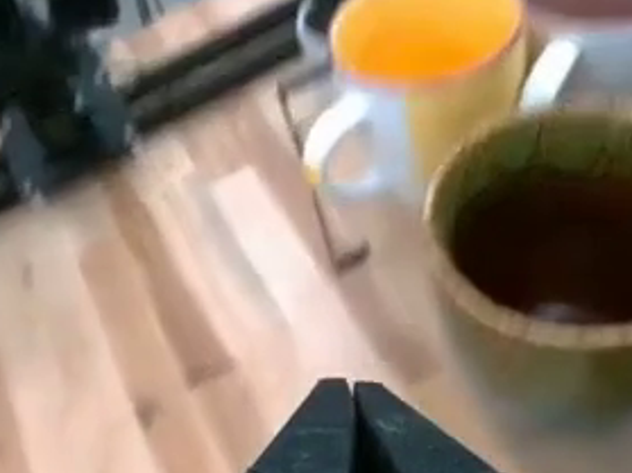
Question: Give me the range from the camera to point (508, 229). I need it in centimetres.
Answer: 29.1

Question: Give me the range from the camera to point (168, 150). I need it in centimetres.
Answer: 73.0

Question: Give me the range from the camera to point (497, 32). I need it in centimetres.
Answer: 34.5

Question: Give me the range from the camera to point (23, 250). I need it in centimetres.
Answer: 68.5

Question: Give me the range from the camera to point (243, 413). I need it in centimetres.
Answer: 52.2

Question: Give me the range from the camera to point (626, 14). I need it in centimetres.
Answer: 39.4

